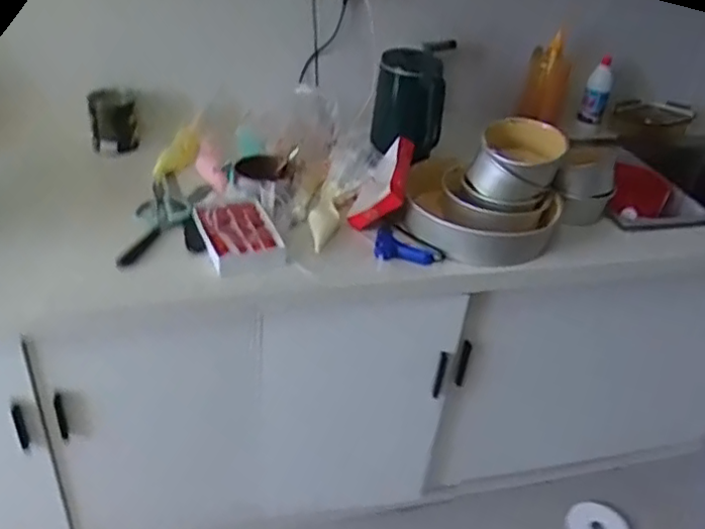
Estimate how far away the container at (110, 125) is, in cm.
144.8
